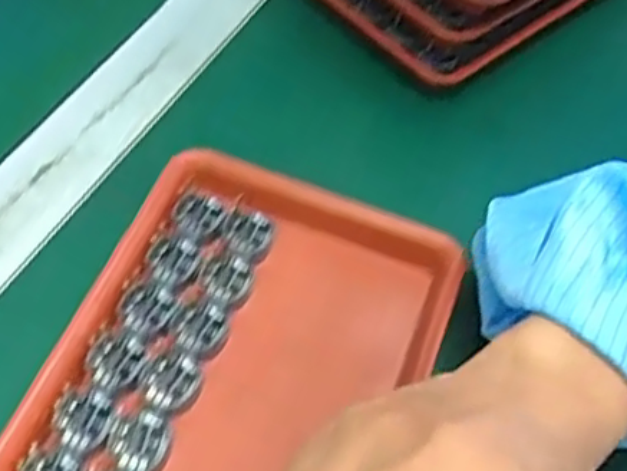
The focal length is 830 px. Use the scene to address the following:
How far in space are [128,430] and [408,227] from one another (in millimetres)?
169

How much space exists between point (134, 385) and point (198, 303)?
5.0 centimetres

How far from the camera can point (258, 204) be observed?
42.8cm

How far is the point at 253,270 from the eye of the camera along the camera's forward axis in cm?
40.9

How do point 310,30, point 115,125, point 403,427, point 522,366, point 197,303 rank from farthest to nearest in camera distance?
point 310,30, point 115,125, point 197,303, point 522,366, point 403,427

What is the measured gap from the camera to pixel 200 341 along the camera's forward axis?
379 mm

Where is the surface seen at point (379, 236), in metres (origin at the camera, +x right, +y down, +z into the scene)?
(0.034, 0.000, 0.425)

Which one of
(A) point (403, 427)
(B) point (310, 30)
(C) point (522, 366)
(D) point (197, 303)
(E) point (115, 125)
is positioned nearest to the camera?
(A) point (403, 427)

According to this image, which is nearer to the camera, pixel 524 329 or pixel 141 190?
pixel 524 329

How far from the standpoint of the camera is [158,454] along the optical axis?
1.140 feet

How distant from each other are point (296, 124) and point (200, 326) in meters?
0.21

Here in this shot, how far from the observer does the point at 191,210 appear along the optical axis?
0.42m

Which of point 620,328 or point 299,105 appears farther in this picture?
point 299,105

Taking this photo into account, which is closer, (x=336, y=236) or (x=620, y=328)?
(x=620, y=328)

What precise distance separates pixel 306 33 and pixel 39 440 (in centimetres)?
30.3

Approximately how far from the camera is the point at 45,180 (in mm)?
433

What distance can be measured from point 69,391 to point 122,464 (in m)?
0.04

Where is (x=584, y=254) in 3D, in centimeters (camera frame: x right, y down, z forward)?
(10.2, 0.7, 31.8)

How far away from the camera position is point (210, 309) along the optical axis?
1.280ft

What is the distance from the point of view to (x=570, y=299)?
0.31 m

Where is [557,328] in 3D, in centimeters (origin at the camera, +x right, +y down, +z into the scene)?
(8.9, 3.4, 30.7)

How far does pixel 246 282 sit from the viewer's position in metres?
0.40
